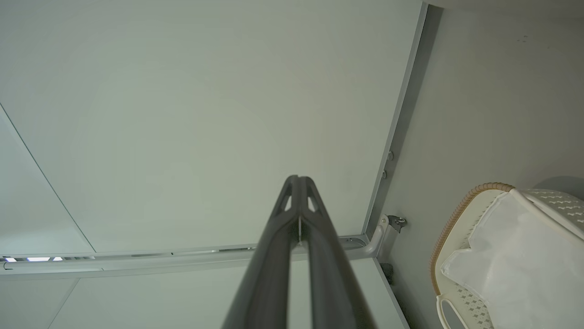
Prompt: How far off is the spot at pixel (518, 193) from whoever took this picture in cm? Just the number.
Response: 29.4

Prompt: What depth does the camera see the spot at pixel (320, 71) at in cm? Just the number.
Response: 64.1

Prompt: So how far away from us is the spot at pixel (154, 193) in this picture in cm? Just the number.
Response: 78.2

